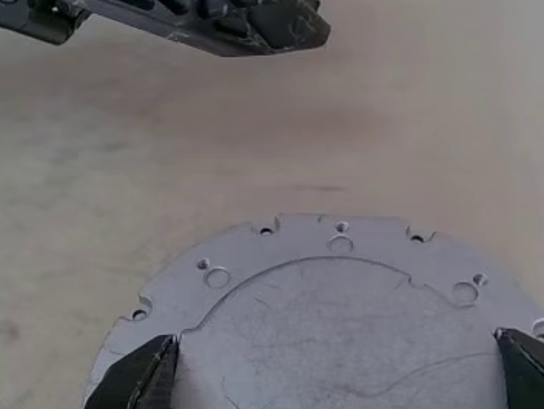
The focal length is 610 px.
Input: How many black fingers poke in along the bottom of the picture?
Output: Two
Input: Give the 3D distance separating the lid @ [338, 406] and pixel [443, 383]. Tell me briefly.
Output: About 0.018 m apart.
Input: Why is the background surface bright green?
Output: It isn't green; it's beige.
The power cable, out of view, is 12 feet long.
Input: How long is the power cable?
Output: The power cable is 12 feet long.
Input: Tell me how far into the scene the lid @ [338, 406] sits, measured from the camera. Answer in a sentence.
Output: It's about 0.095 m away.
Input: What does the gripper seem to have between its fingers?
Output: A round grey metal-looking part
Input: What's the distance to pixel [37, 102] from the camera position? Answer in a sentence.
Output: That's 0.221 m.
Input: quick check: pixel [292, 329] or pixel [48, 20] closer to cam? Answer in a sentence.
Output: Pretty sure it's pixel [292, 329].
